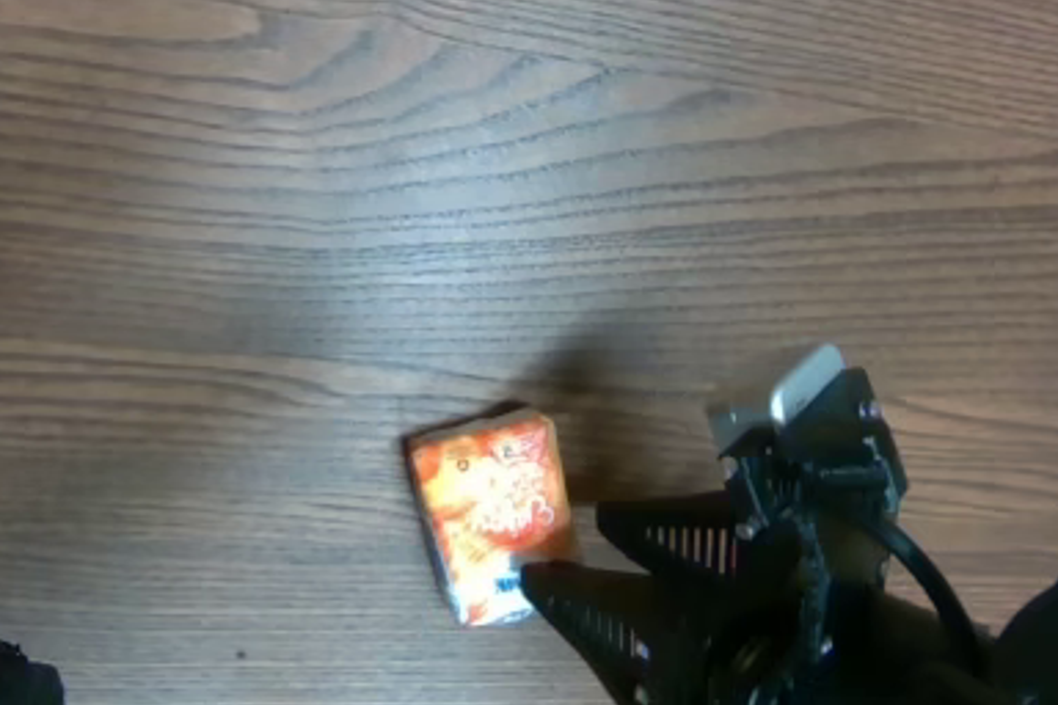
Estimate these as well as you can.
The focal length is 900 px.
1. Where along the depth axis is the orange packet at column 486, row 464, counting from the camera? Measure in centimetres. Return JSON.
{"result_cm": 32.5}
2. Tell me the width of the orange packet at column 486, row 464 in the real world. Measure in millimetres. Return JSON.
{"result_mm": 51}
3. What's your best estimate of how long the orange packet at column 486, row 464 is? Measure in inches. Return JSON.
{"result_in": 3.0}
